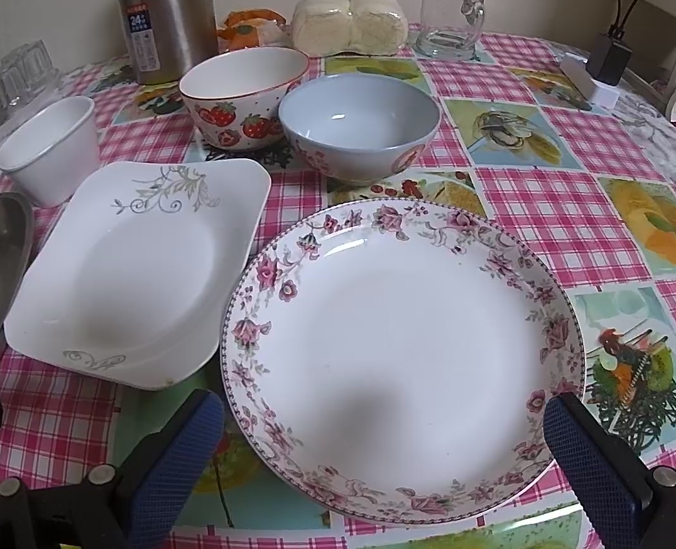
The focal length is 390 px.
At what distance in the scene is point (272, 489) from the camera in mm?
155

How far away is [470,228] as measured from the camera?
0.22 meters

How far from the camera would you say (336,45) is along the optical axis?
423mm

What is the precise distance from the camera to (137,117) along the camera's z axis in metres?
0.37

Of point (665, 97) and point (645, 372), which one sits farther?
point (665, 97)

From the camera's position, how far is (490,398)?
0.574 feet

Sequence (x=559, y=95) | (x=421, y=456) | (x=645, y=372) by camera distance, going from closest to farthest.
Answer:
(x=421, y=456) → (x=645, y=372) → (x=559, y=95)

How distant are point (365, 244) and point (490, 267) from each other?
77mm

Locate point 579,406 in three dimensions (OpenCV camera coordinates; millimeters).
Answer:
(63, 35, 83)

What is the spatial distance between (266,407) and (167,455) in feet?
0.31

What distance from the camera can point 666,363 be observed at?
18.0cm

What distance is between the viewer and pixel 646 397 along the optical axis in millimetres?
169

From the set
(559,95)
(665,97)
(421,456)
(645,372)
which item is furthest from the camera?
(665,97)

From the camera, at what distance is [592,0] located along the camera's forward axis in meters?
0.49

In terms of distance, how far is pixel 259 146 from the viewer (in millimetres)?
307

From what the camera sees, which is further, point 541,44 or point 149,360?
point 541,44

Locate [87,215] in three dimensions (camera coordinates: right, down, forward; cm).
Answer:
(-19.3, -4.5, 24.8)

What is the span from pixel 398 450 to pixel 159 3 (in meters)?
0.51

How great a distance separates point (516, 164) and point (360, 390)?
0.789ft

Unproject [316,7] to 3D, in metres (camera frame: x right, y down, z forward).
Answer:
(-0.035, -0.323, 0.387)

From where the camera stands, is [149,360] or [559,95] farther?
[559,95]

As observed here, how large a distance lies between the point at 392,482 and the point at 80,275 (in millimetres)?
239

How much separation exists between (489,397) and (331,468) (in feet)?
0.28
